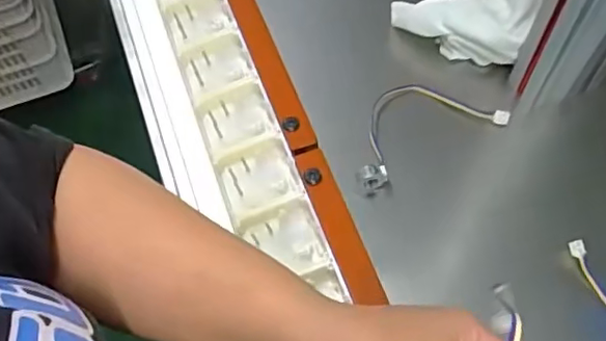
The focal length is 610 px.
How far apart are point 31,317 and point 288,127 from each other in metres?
0.23

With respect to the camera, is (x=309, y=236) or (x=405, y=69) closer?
(x=309, y=236)

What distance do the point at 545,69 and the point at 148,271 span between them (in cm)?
41.9

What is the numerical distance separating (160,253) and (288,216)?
0.12 m

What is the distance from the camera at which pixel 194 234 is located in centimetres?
31.3

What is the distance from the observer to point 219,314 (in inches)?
11.61

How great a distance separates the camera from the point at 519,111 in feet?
2.02

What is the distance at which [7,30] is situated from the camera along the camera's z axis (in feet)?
4.18

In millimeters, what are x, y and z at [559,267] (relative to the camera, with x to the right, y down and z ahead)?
(228, 86, 544)

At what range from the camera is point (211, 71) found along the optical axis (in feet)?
1.56

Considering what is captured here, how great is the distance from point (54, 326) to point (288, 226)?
19.1 centimetres

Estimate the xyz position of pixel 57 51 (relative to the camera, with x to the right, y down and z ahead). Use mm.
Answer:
(-554, -268, 1384)

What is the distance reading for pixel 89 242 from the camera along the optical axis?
305 millimetres

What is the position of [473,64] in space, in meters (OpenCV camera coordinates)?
(0.175, -0.108, 0.628)

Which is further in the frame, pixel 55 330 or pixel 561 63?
pixel 561 63

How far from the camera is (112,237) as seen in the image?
1.002 ft

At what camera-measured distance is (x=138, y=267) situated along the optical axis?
0.974ft

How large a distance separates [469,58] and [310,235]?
315 millimetres

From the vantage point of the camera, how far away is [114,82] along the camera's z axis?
5.364ft

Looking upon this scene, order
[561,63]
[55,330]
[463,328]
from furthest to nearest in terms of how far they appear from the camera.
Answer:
[561,63] > [463,328] > [55,330]

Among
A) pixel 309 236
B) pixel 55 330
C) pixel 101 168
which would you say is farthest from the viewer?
pixel 309 236

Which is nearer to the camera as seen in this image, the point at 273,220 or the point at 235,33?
the point at 273,220

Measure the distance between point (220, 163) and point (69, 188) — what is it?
0.408 feet
